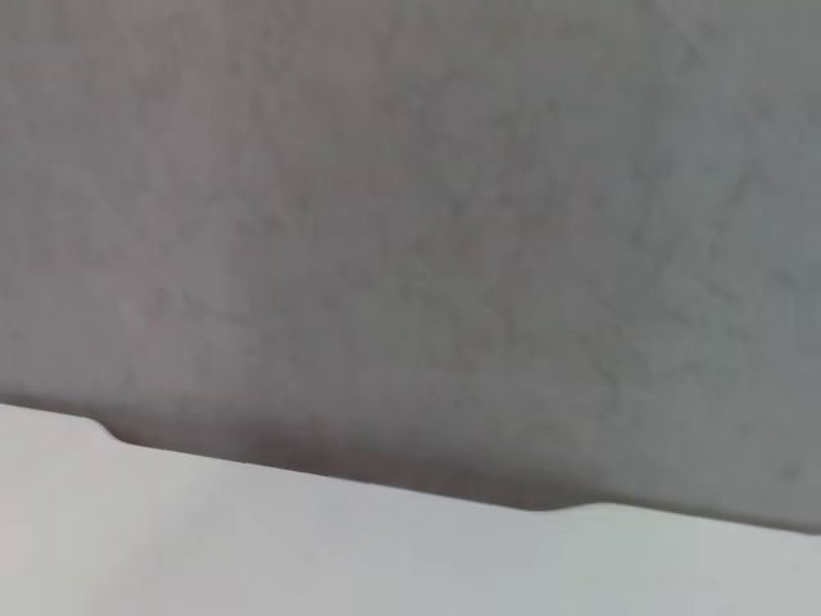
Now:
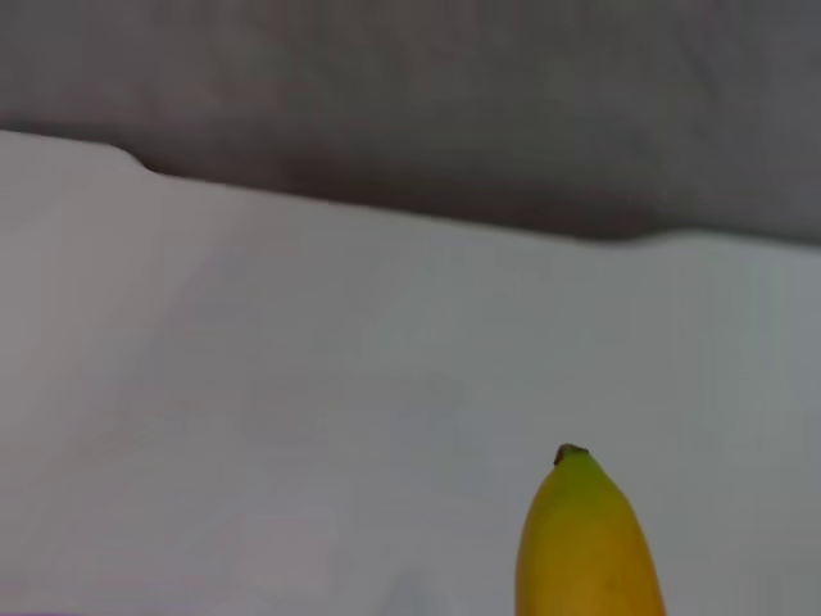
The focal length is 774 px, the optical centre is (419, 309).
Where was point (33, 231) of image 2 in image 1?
[4, 494]
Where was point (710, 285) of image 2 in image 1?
[626, 552]
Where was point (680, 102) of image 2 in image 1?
[588, 392]
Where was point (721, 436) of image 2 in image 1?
out of view
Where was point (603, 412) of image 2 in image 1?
out of view
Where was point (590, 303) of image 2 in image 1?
[522, 567]
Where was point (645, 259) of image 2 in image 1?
[569, 528]
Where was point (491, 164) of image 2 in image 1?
[434, 440]
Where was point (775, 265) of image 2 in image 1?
[681, 535]
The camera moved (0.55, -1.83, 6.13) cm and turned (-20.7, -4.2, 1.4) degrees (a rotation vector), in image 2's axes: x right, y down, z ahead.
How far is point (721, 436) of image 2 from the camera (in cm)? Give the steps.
In image 1: out of view, so can't triangulate
Depth by eye: about 34.8 cm
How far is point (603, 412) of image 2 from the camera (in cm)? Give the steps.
In image 1: out of view, so can't triangulate
Depth by eye: about 36.2 cm
